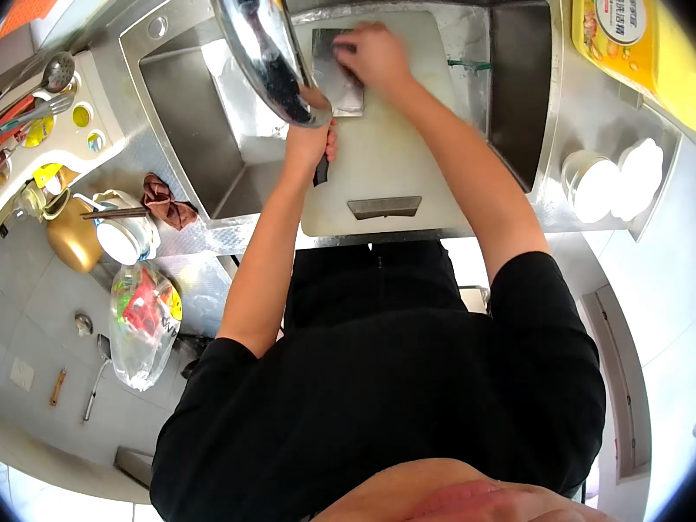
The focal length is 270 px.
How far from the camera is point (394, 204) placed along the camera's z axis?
44.3cm

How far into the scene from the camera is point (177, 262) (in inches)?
24.28

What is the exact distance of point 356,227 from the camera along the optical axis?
1.507 ft

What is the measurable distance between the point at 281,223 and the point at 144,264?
522 mm

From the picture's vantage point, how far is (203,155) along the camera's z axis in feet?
1.496

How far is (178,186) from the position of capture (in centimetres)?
42.9

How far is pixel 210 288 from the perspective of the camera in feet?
2.240

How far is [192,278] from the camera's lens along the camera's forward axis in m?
0.658

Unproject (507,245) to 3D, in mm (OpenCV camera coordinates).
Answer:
(188, -17, 275)

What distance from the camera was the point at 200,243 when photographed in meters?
0.550

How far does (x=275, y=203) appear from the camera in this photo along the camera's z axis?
352mm

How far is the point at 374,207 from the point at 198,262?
0.457m

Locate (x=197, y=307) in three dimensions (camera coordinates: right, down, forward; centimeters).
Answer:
(-49.0, 15.5, 77.3)

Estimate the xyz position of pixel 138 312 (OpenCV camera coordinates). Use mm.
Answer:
(-550, 140, 541)
